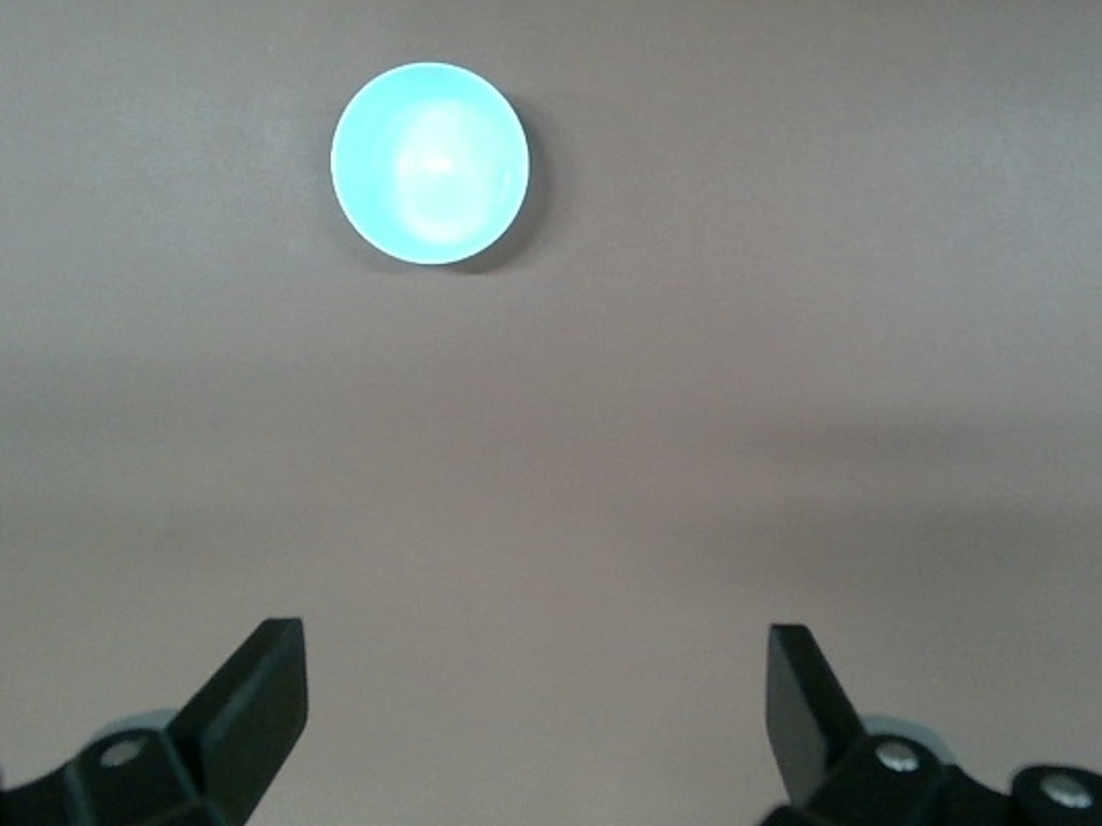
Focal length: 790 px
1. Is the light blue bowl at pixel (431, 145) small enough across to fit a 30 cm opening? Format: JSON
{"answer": true}
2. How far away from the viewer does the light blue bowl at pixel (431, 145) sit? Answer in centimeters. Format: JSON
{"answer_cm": 50.8}
